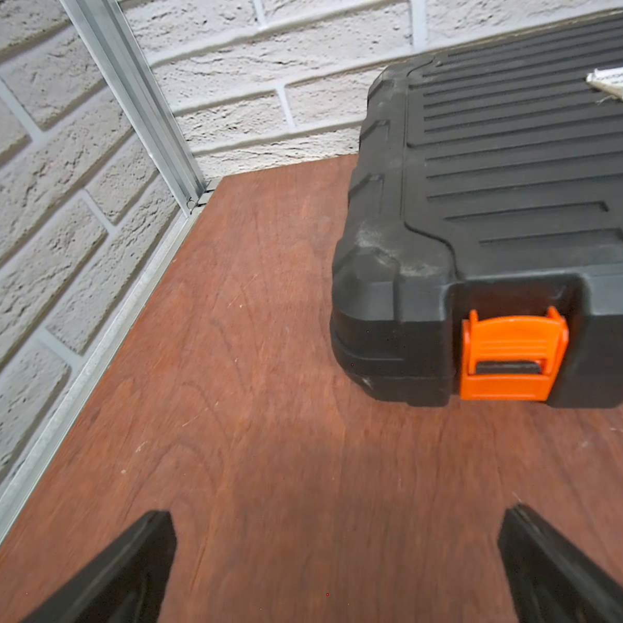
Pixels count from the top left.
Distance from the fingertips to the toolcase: 12.3 cm.
